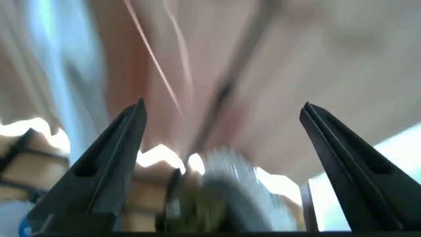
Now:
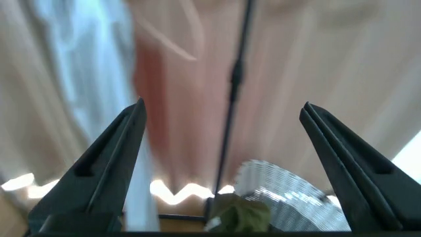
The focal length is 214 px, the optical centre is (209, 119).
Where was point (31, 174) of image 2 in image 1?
out of view
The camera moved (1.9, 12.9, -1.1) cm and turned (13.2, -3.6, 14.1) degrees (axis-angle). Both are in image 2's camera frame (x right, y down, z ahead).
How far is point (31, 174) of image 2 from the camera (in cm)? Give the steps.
Match in image 1: out of view, so can't triangulate
Depth ≈ 91.3 cm
